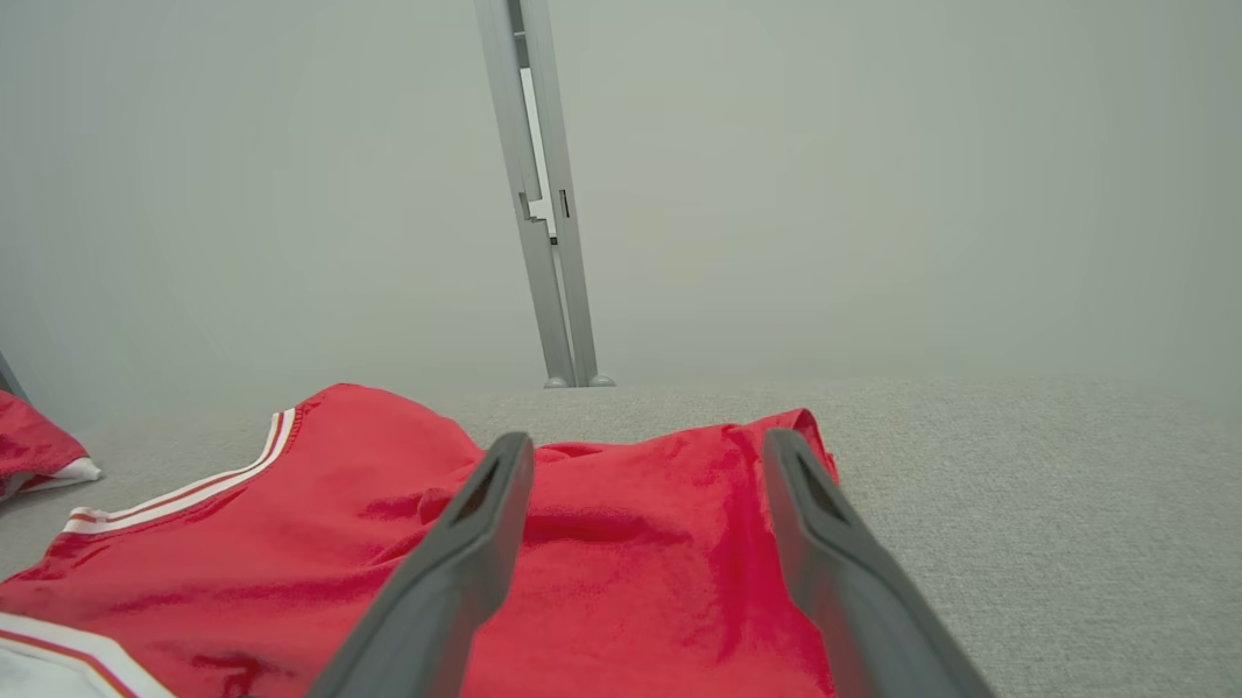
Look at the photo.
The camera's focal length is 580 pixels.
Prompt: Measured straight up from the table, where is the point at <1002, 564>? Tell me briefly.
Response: Its height is 0mm.

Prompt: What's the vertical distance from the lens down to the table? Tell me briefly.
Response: The camera is at 214mm.

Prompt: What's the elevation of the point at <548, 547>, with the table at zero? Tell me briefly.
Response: It's 31mm up.

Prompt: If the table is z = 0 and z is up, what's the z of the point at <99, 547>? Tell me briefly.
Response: Its height is 26mm.

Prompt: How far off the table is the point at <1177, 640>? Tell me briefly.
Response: Its height is 0mm.

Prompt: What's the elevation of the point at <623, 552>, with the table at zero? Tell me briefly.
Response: Its height is 30mm.

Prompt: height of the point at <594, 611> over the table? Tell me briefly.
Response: Its height is 20mm.

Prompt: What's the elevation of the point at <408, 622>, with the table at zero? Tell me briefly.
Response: Its height is 161mm.

